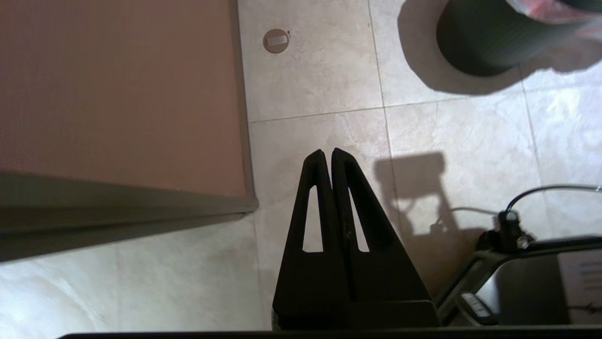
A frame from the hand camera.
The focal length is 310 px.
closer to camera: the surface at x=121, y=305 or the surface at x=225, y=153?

The surface at x=225, y=153

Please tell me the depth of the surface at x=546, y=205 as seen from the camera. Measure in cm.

Roughly 63.0 centimeters

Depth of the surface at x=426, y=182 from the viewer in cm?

Roughly 64.7 centimeters

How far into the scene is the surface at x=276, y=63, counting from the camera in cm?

Roughly 69.2 centimeters

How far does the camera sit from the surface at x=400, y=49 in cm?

Roughly 68.3 centimeters

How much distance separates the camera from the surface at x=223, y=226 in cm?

Roughly 65.9 centimeters

